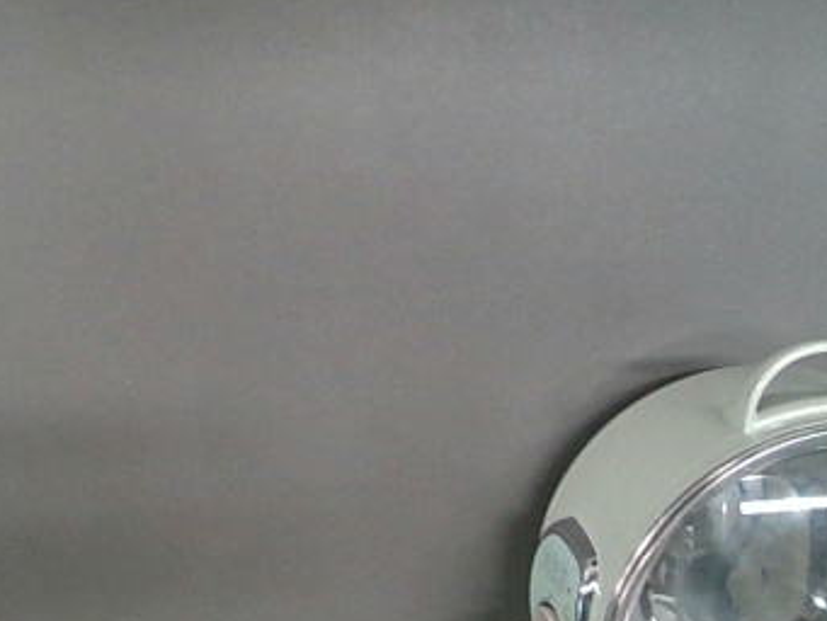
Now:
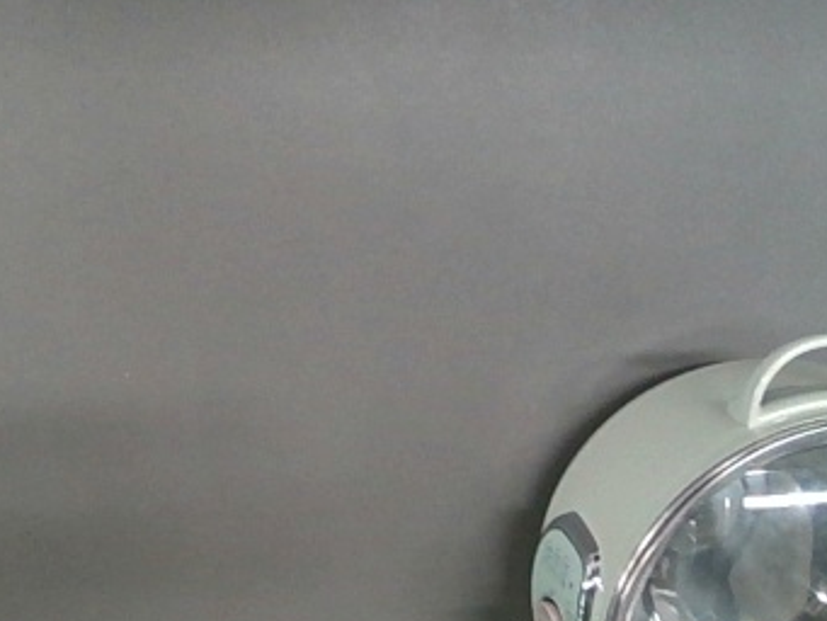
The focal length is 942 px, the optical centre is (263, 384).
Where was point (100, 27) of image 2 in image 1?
[101, 37]
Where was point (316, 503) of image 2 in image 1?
[315, 508]
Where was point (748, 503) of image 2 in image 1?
[745, 508]
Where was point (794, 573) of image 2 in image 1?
[791, 578]
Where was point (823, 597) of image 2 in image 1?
[820, 602]
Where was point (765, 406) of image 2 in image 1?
[761, 411]
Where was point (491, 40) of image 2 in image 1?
[488, 49]
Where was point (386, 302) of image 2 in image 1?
[385, 308]
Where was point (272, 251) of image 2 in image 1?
[272, 258]
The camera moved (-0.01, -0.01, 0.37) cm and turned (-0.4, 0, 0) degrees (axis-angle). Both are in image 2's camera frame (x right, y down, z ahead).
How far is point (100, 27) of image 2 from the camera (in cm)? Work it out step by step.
In image 1: (101, 37)
Lens distortion: small
With the camera's turn undone = (101, 37) rotated by (0.4, 0, 0) degrees = (101, 30)
Disparity in y = 30 − 27 = 3 px, too small to triangulate
Depth ≈ 52.1 cm
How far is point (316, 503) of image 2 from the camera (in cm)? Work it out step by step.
In image 1: (315, 508)
Lens distortion: small
With the camera's turn undone = (315, 508) rotated by (0.4, 0, 0) degrees = (315, 501)
Disparity in y = 501 − 503 = -2 px, too small to triangulate
Depth ≈ 58.3 cm
